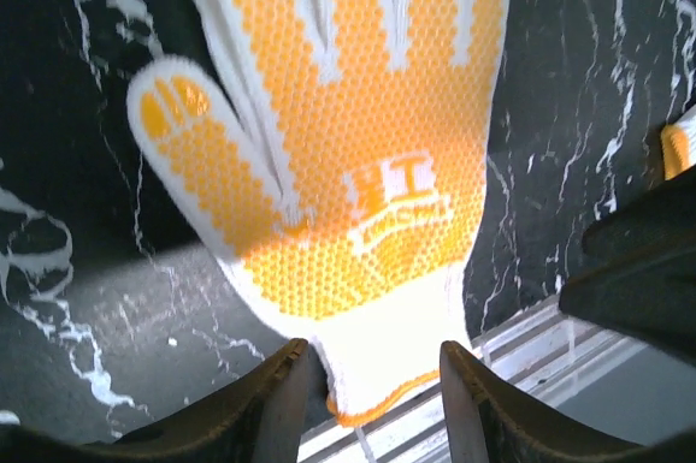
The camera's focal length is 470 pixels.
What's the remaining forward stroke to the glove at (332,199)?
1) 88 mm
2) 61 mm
2
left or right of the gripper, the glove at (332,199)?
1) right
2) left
2
